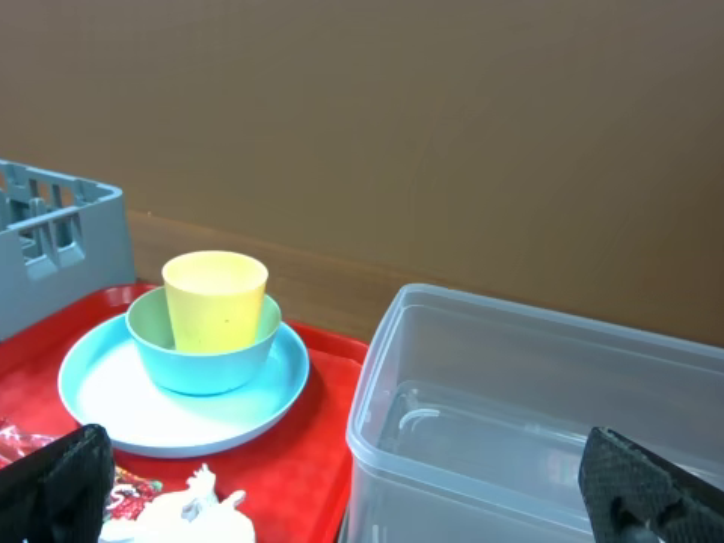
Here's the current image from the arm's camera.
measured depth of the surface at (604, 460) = 8.9 centimetres
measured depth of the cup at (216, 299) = 33.4 centimetres
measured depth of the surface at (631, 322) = 57.4 centimetres
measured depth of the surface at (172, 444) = 32.1 centimetres
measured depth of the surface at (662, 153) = 49.8 centimetres
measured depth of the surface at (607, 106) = 49.6 centimetres
